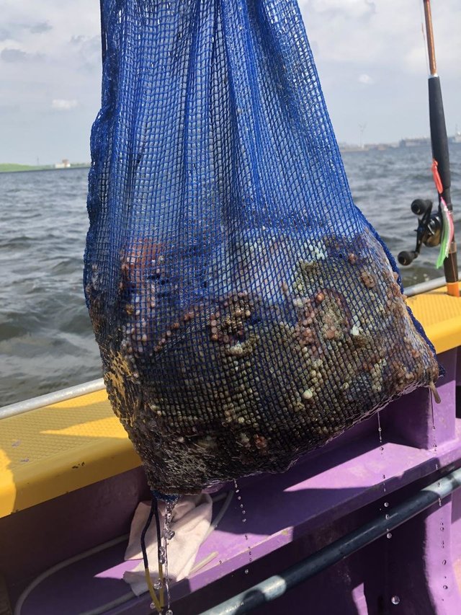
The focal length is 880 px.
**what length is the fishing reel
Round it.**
~0.1m.

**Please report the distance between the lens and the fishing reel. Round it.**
~1.5m.

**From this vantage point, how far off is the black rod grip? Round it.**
~1.4m.

